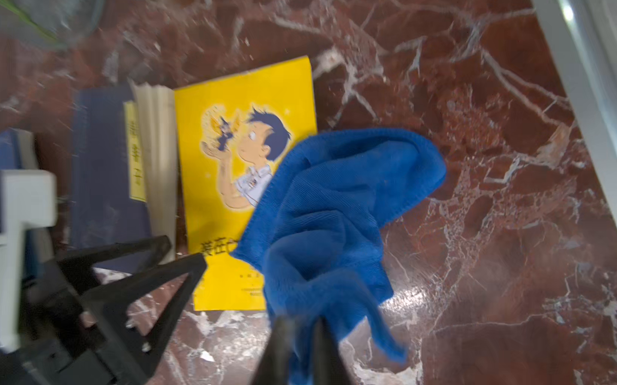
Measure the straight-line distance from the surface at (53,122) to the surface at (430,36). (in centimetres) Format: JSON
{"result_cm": 42.5}
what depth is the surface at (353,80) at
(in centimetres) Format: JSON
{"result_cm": 24.0}
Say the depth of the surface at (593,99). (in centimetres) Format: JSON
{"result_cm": 21.7}
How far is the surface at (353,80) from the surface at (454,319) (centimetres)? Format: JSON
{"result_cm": 22.9}
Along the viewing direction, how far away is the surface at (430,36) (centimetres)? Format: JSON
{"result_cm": 23.0}
